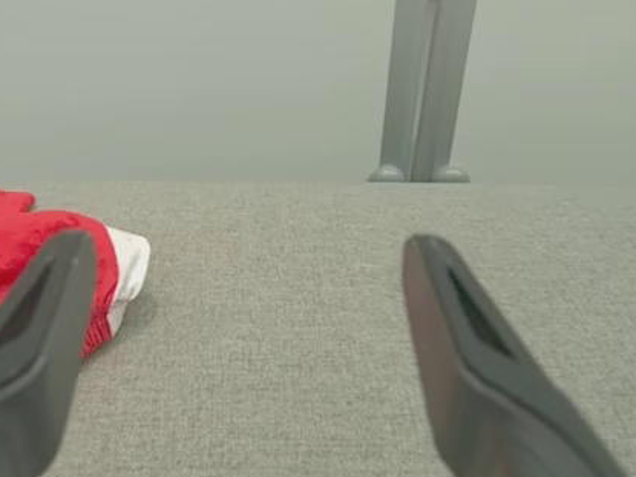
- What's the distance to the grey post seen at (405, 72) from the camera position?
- Close to 76.6 centimetres.
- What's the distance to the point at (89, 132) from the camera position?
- Close to 75.6 centimetres.
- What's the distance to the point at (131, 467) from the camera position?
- Close to 26.0 centimetres.
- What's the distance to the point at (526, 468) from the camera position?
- Close to 7.6 centimetres.
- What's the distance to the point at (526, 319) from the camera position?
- Close to 34.7 centimetres.
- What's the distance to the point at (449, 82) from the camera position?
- Close to 77.7 centimetres.
